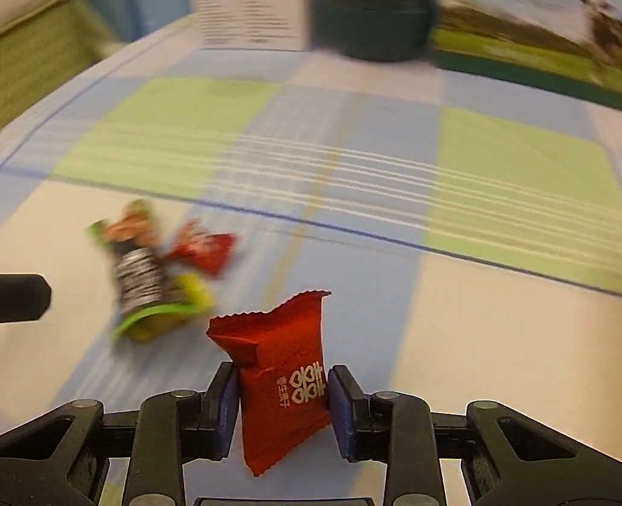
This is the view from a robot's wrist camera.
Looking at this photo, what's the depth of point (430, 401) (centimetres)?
Looks like 18.5cm.
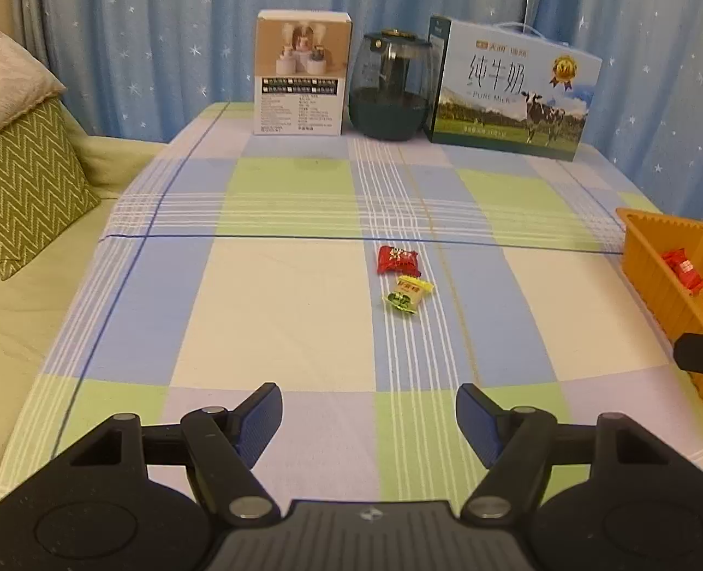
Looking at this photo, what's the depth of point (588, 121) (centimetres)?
Looks like 75.3cm.
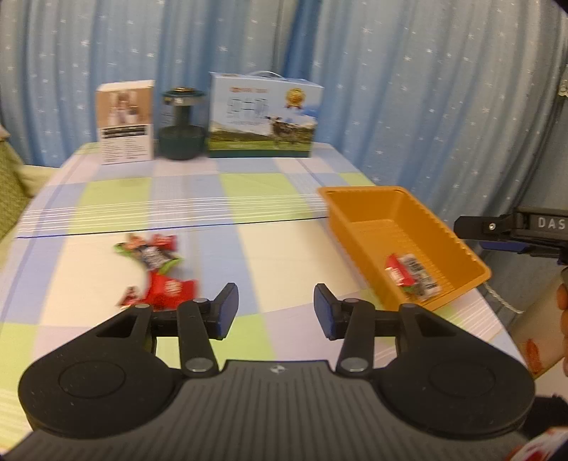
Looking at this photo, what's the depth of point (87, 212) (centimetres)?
Looks like 38.9cm.
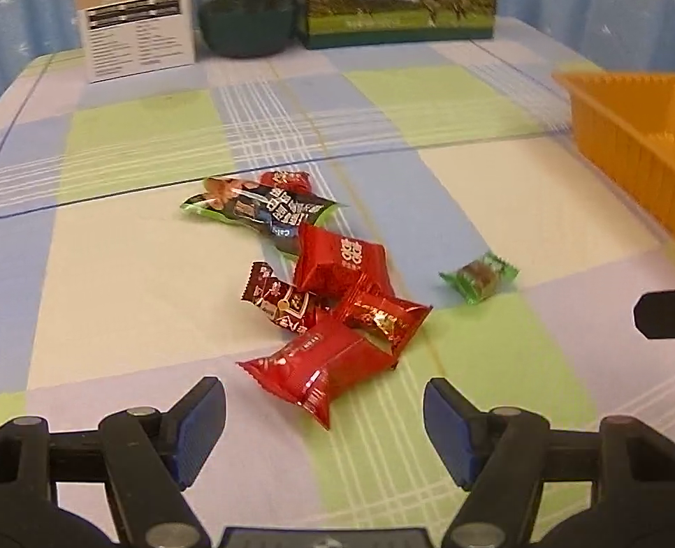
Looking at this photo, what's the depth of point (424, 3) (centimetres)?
Looks like 61.1cm.
